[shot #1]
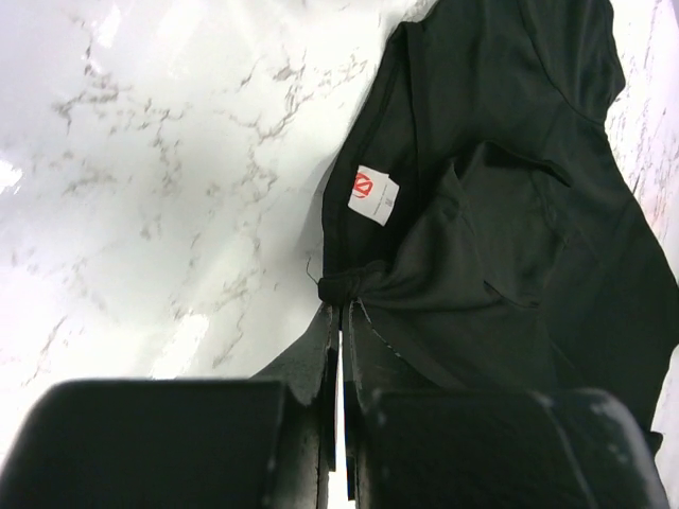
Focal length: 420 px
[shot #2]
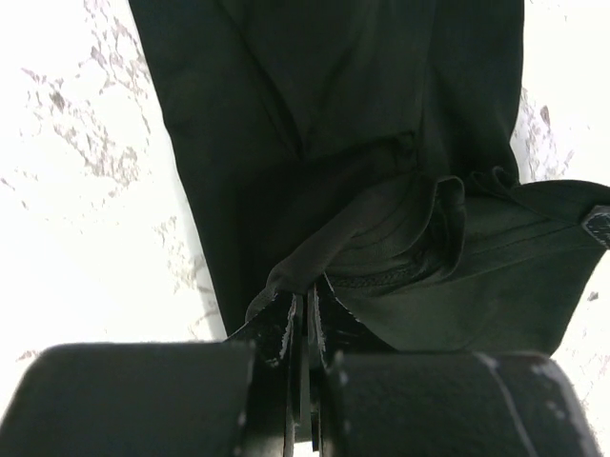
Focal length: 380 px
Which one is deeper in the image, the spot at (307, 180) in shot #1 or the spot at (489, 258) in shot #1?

The spot at (489, 258) in shot #1

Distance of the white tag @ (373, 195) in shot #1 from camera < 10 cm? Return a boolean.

False

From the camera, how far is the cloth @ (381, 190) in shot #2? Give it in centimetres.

16.9 cm

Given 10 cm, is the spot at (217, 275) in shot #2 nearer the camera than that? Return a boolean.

False

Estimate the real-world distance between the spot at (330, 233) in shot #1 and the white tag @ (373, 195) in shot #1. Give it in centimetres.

3.7 cm

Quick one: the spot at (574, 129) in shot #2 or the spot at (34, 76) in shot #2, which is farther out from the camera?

The spot at (574, 129) in shot #2

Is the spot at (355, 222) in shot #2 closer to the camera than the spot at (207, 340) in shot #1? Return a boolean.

True

